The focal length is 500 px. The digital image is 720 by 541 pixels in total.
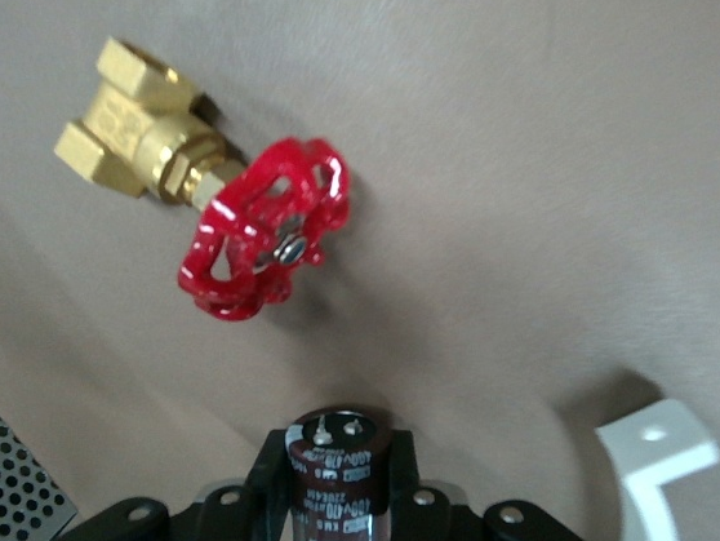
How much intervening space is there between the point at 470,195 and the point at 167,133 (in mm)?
83

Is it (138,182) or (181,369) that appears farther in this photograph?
(181,369)

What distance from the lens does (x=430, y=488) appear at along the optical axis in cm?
11.8

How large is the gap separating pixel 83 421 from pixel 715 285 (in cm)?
21.0

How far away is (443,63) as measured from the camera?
0.139 m

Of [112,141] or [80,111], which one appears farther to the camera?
[80,111]

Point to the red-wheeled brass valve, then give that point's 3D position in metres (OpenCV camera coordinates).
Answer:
[263, 244], at (-0.021, -0.006, 0.109)

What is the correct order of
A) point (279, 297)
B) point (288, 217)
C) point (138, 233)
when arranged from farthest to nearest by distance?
point (138, 233), point (279, 297), point (288, 217)

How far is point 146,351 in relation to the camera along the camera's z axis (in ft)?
0.546

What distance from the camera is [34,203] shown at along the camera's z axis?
0.159m

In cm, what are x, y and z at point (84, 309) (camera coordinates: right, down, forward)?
(-9.1, 1.3, 16.5)

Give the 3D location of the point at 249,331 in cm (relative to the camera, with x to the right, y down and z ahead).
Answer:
(-3.5, 2.0, 16.1)

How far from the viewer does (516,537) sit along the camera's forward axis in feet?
0.326

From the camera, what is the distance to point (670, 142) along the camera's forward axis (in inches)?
5.41

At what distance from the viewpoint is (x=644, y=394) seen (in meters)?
0.153

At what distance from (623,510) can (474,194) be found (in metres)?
0.116

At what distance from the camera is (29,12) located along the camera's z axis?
147 millimetres

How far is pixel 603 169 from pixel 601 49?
32mm
